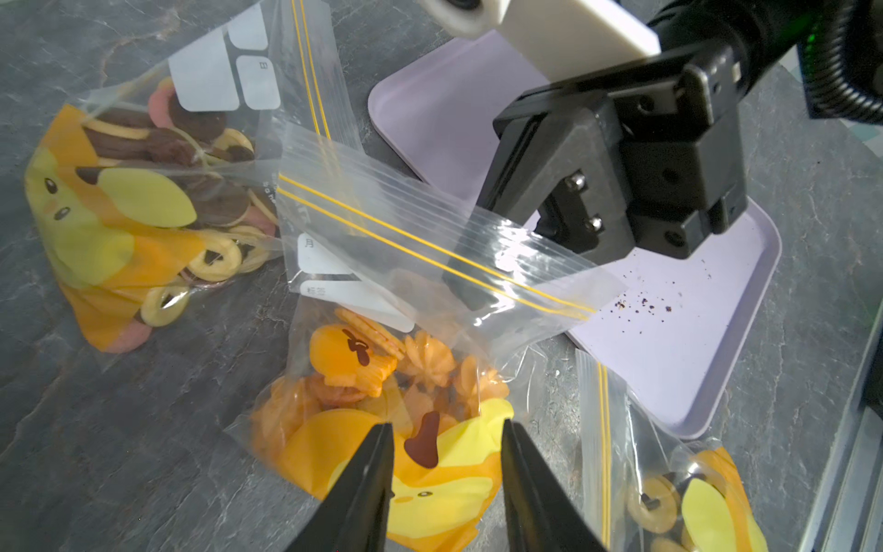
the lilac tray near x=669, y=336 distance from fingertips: 26.5 cm
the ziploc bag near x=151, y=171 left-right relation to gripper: Left
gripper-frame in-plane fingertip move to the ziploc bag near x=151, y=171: 15.1 cm to the left / 5.8 cm up
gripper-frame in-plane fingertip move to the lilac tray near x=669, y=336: 19.7 cm to the right / 8.6 cm down
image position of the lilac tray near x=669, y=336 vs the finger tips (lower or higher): Higher
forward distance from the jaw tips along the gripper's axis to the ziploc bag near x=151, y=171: 10.0 cm
